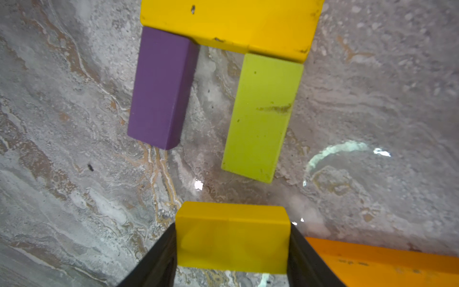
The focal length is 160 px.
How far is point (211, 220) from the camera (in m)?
0.083
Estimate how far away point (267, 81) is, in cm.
8.1
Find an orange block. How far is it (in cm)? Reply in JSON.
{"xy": [385, 261], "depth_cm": 9.1}
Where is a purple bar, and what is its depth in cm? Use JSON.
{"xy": [161, 86], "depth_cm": 9.1}
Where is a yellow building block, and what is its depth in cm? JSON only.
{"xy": [232, 238], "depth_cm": 8.4}
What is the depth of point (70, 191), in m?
0.137
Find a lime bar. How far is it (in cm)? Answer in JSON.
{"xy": [260, 116], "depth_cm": 8.5}
